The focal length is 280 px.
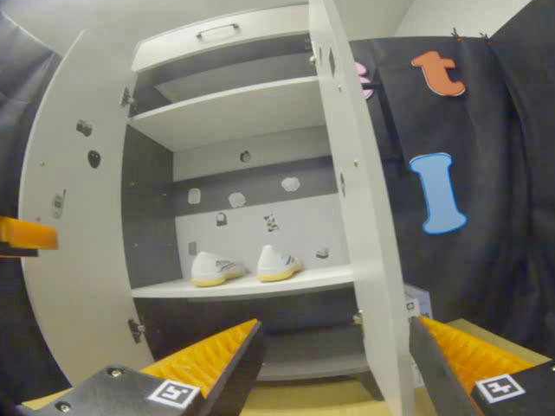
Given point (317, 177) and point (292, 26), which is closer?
point (292, 26)

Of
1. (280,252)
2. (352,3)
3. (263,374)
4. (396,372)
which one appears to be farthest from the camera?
(352,3)

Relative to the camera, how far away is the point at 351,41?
100.7 centimetres

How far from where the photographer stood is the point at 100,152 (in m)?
0.508

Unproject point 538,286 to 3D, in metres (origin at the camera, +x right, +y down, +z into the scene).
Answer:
(1.067, 0.393, 0.735)

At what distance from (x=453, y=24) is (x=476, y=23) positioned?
22.4cm

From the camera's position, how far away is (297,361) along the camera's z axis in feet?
1.555

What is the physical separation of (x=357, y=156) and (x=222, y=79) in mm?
696

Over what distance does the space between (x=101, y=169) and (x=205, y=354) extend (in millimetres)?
557

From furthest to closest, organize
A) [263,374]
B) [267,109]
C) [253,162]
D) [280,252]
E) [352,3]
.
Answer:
[352,3] > [253,162] > [267,109] > [280,252] > [263,374]

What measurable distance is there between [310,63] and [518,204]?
95.8 cm

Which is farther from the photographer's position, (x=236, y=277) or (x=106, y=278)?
(x=236, y=277)

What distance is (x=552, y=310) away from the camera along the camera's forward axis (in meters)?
0.638

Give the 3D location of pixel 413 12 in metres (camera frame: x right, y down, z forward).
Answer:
(0.910, -1.702, 1.408)

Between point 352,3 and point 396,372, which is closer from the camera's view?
point 396,372

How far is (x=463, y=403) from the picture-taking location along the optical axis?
5.2 centimetres

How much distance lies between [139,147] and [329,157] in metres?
0.553

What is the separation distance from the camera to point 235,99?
623 millimetres

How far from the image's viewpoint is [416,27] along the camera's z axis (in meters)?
1.427

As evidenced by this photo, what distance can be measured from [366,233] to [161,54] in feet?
2.539

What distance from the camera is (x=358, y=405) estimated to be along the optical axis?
0.409 metres

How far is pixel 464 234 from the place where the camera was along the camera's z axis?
831 mm

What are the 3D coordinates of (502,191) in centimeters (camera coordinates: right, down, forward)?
(81.5, -7.1, 77.2)
